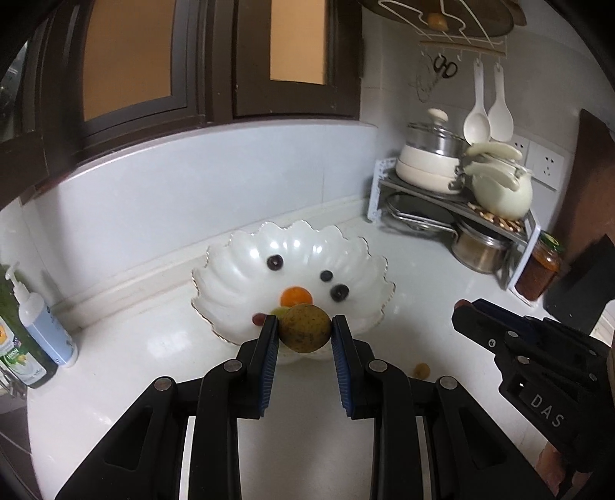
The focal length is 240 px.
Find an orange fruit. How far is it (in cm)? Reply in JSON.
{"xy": [296, 296], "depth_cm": 32.2}
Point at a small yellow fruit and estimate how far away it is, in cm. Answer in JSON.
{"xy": [422, 370], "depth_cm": 24.7}
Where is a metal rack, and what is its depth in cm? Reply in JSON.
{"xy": [454, 204], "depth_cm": 42.0}
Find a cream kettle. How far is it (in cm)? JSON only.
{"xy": [502, 189], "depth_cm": 33.1}
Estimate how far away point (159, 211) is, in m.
0.322
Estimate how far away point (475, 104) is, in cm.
33.8
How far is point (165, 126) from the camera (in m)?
0.345
